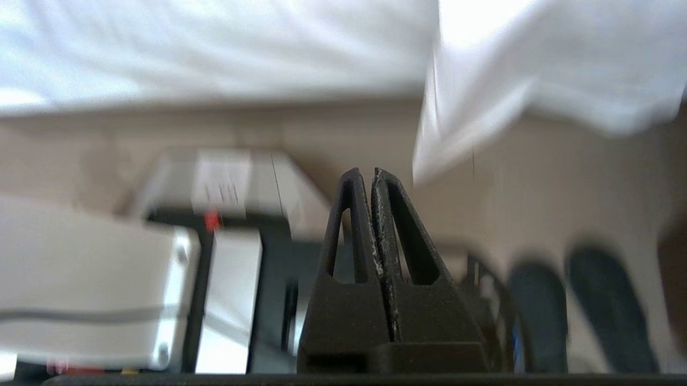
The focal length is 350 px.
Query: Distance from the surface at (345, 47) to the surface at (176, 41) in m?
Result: 0.216
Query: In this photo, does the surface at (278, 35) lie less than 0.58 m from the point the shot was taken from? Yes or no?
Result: Yes
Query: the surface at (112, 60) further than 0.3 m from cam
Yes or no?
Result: Yes
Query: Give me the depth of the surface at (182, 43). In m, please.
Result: 0.447
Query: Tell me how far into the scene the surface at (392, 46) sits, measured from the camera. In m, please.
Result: 0.426
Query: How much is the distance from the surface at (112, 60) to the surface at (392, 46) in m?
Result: 0.392
